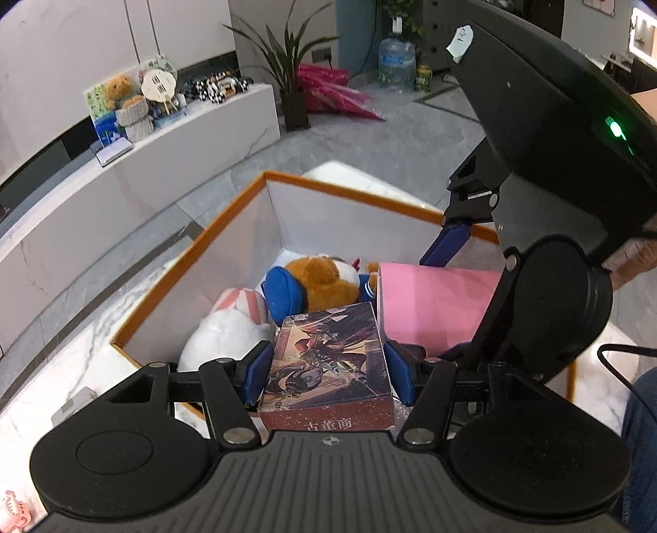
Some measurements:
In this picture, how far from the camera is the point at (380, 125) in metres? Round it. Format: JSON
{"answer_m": 1.40}
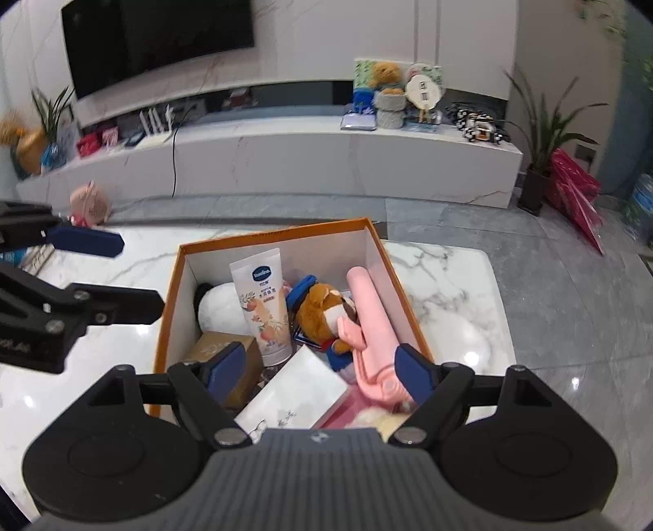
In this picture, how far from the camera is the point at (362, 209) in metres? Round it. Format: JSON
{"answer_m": 1.29}
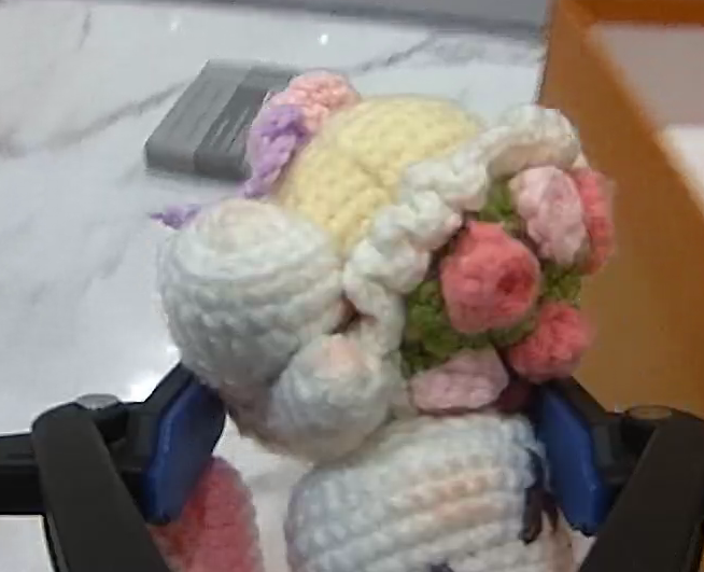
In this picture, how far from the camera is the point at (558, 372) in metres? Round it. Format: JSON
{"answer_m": 0.11}
